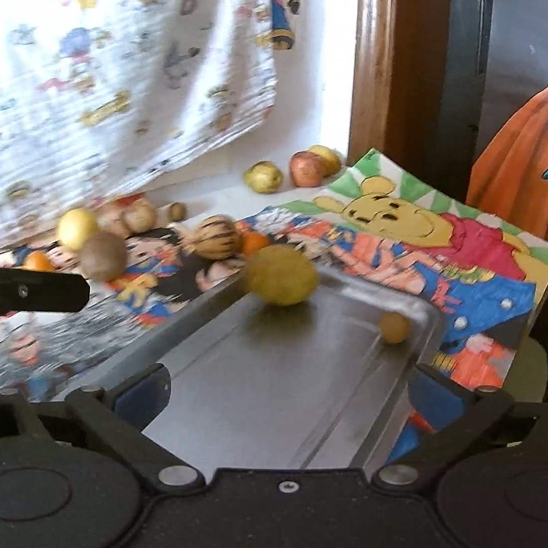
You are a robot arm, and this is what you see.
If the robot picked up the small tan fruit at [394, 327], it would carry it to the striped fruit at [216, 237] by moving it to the left in the frame.
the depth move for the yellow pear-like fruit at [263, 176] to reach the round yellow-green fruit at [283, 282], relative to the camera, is closer
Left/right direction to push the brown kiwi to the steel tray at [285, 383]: right.
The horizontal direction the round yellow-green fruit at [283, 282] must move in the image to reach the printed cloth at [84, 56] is left.
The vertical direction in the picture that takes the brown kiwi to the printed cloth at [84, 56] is up.
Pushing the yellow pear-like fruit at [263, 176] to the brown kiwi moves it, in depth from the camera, closer
